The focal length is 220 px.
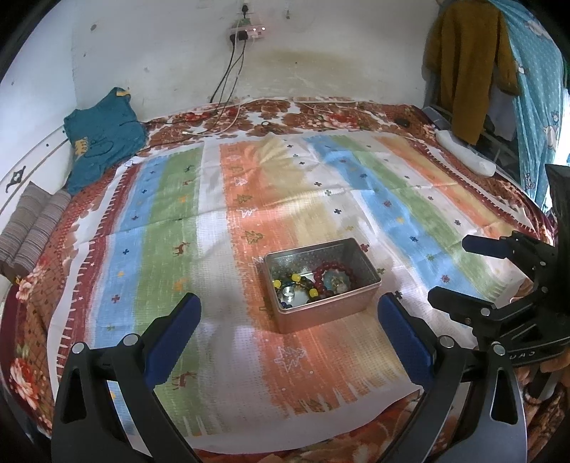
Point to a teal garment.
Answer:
[102,139]

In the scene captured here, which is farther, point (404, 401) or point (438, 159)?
point (438, 159)

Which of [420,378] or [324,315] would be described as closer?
[420,378]

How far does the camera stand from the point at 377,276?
0.27 meters

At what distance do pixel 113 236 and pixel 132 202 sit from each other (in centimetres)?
13.4

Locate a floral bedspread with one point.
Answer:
(21,306)

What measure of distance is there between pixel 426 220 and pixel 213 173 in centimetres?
57.2

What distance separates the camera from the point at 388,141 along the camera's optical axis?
0.83m

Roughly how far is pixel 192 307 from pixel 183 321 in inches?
0.44

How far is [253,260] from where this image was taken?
0.36 meters

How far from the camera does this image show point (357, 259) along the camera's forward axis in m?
0.31

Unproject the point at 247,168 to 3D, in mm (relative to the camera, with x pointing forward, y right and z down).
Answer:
(581, -116, -183)

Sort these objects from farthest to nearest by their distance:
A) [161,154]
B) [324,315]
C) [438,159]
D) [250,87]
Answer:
1. [250,87]
2. [438,159]
3. [161,154]
4. [324,315]

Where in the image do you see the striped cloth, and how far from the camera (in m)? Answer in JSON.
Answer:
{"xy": [171, 221], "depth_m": 0.409}

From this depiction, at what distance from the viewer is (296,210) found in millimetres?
466

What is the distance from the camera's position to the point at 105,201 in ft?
1.56

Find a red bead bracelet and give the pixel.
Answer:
(333, 265)

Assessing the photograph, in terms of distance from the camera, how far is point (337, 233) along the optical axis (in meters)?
0.42

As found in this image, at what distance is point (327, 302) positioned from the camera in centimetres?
24.8

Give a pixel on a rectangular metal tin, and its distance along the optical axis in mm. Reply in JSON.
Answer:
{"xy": [360, 308], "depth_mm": 293}

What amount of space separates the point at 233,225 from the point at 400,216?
376 mm

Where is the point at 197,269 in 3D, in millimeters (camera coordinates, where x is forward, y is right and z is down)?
(338, -151, 58)
